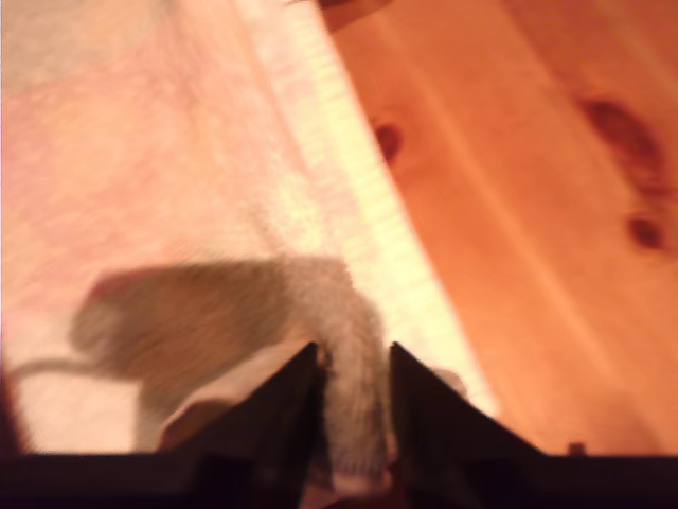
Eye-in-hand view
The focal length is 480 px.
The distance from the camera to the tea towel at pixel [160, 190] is 167 millimetres.
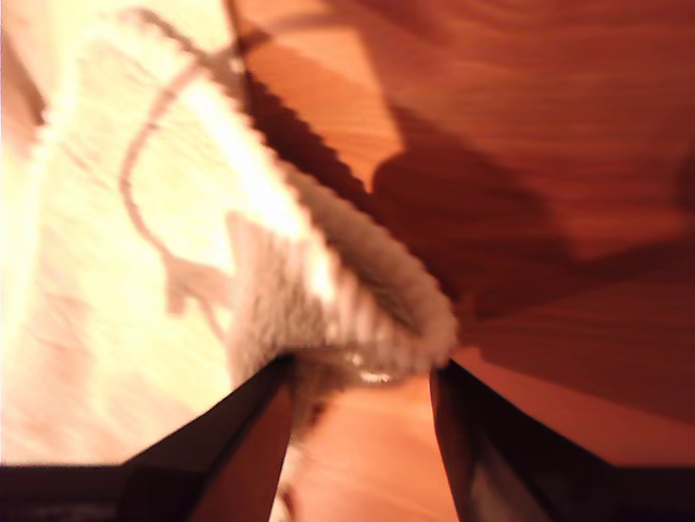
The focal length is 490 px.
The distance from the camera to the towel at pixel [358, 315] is 115 millimetres.
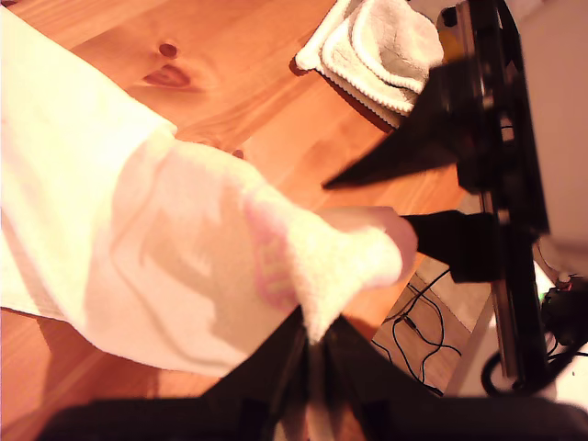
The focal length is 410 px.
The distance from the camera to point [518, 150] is 156 millimetres.
